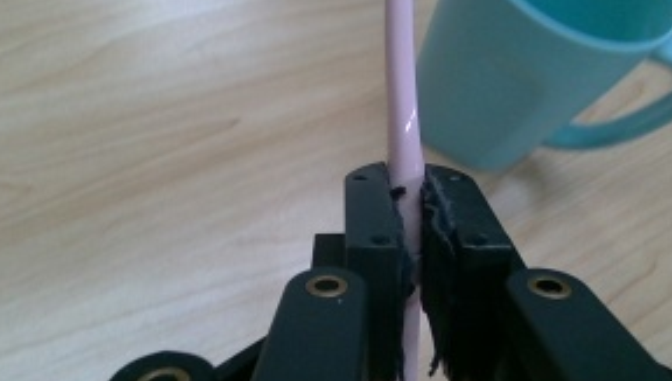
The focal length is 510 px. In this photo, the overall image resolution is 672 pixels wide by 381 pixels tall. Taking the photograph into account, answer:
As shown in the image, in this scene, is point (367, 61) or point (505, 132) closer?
point (505, 132)

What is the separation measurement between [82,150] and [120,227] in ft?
0.132

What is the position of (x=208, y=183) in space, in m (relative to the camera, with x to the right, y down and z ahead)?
(-0.056, -0.003, 0.226)

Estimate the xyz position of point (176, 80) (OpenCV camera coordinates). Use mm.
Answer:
(-77, -53, 248)

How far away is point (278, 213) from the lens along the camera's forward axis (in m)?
0.226

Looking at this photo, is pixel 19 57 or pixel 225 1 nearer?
pixel 19 57

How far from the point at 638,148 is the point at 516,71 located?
0.147m

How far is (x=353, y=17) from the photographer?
0.295 meters

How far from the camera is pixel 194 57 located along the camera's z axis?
10.12 inches

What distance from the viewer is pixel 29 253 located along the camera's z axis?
19.7 cm

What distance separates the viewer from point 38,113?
225 millimetres

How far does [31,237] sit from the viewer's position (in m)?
0.200

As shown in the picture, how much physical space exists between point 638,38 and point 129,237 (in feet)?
0.745

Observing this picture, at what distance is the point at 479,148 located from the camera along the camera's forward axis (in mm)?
246

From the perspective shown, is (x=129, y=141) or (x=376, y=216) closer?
(x=376, y=216)

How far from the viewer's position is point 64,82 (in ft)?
0.773
